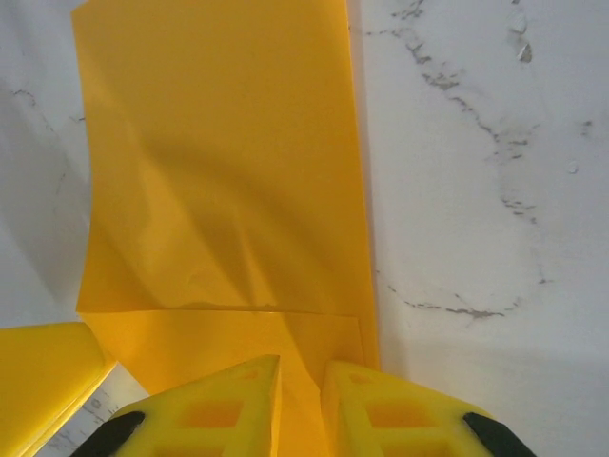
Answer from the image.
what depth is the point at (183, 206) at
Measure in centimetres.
10.9 centimetres
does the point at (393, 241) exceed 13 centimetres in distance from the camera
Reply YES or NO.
NO
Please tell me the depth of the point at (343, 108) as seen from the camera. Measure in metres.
0.083 metres
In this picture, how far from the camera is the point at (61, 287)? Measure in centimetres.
14.5 centimetres
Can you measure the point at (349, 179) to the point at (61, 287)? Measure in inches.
5.0 inches
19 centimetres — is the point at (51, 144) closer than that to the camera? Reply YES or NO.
YES
